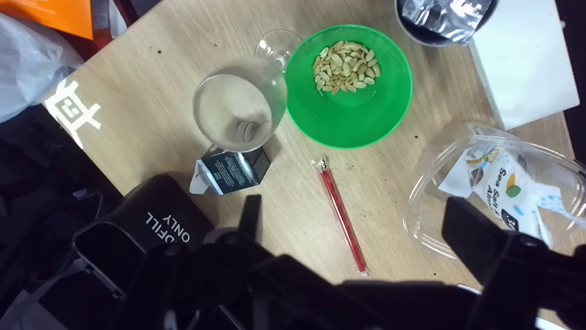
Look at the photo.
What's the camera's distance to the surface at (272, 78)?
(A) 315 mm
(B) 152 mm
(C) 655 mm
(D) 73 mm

A

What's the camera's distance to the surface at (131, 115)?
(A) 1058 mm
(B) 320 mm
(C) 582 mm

C

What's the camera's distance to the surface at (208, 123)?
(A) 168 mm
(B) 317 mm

B

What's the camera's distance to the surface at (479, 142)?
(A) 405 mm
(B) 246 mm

A

